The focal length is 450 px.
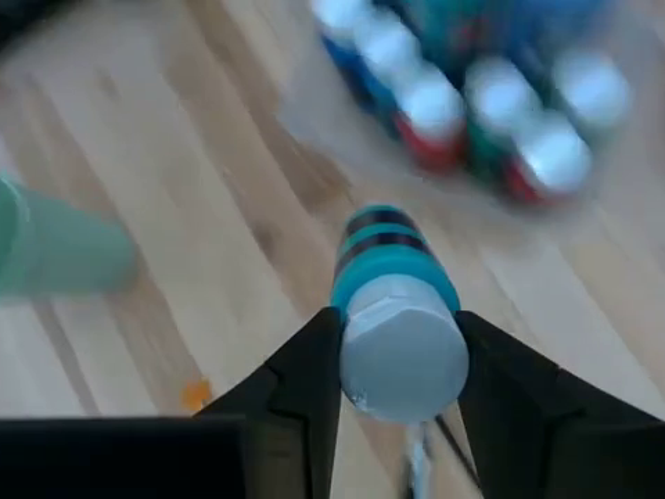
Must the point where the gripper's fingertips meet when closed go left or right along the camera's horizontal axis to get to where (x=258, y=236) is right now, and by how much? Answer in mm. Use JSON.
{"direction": "left", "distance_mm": 72}

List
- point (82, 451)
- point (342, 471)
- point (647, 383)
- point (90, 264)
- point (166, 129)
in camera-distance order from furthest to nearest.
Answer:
point (166, 129) > point (90, 264) > point (342, 471) > point (647, 383) > point (82, 451)

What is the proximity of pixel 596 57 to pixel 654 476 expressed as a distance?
0.210 m

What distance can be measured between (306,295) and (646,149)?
246mm

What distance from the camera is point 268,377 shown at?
2.80 inches

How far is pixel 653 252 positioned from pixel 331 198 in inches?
8.42

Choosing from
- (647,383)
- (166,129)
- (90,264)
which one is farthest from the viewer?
(166,129)

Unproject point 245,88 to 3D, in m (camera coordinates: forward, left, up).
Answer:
(0.358, 0.068, 0.127)

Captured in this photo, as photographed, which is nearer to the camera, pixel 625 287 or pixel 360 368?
pixel 360 368

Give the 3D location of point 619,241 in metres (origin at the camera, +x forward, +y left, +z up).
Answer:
(0.276, -0.184, 0.005)

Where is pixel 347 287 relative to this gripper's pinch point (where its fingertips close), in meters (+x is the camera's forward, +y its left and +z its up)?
(0.006, 0.013, 0.009)

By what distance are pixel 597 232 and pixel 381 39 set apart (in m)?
0.182

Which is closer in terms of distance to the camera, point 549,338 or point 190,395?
point 549,338

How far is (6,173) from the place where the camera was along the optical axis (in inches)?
16.20

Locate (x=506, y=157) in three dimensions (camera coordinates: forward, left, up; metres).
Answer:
(0.228, -0.090, 0.048)

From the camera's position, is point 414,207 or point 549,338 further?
point 414,207

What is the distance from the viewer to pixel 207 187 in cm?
35.7

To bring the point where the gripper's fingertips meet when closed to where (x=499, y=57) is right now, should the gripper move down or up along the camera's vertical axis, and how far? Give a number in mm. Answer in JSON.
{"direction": "up", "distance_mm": 112}

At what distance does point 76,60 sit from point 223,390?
314 mm

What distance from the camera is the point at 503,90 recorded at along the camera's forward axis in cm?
20.6

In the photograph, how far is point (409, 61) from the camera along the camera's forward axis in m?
0.222

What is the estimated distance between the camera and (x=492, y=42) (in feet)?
0.689

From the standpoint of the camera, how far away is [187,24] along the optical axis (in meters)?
0.379

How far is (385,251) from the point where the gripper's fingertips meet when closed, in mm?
22

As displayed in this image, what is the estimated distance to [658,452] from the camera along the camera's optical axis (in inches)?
1.56

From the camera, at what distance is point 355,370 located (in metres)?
0.092

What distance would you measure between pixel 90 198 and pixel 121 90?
0.095 m
